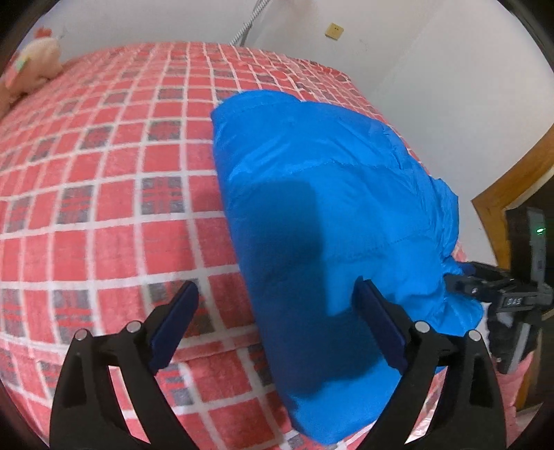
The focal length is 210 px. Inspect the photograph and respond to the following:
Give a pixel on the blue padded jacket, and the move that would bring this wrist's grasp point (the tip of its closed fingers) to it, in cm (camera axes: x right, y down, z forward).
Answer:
(329, 215), offset (3.2, -4.3, -0.1)

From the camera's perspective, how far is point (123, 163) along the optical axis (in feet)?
0.56

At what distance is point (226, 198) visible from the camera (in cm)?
16.7

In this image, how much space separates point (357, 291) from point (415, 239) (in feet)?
0.25

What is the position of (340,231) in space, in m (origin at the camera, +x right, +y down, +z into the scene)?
(0.038, 0.002, 0.127)

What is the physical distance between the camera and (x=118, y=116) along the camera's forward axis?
19.2 centimetres

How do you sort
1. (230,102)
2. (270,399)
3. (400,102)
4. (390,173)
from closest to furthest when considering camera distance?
1. (270,399)
2. (390,173)
3. (230,102)
4. (400,102)

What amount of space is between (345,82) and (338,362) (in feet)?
2.66

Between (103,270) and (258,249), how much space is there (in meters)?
0.12

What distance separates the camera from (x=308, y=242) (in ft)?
0.40

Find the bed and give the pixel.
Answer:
(104, 180)

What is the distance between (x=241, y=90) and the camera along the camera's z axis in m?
0.31

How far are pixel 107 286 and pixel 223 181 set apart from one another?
129 millimetres

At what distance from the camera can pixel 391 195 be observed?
150 mm

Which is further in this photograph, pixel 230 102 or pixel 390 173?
pixel 230 102

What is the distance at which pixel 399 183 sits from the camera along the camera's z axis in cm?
15.9

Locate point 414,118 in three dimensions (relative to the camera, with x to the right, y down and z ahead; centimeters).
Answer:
(83.8, -67.6, 98.5)

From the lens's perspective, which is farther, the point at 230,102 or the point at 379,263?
the point at 230,102

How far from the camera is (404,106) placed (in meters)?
1.01
